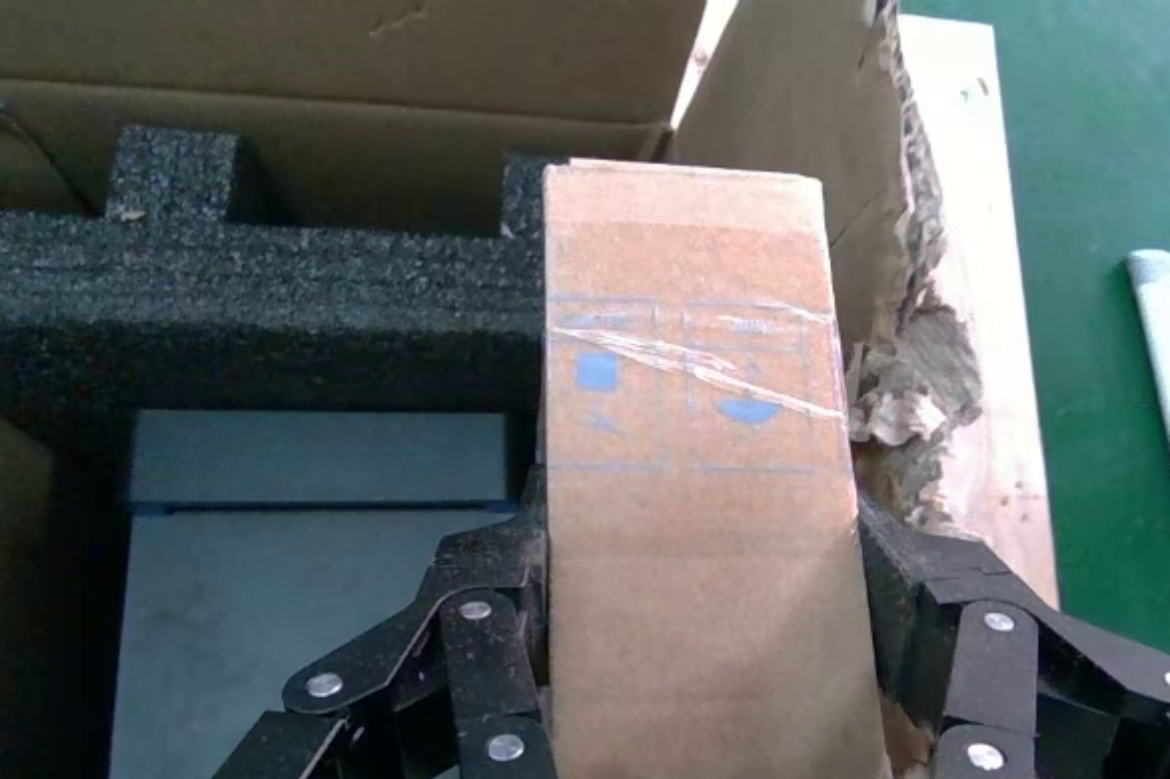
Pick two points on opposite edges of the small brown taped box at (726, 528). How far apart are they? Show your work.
True size ~ 5.1 cm
Endpoints: (551, 546), (855, 516)
Size in the image = sqrt((855 - 551)**2 + (546 - 516)**2) = 305 px
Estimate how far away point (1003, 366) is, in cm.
103.9
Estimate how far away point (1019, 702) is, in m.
0.096
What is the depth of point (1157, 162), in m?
1.248
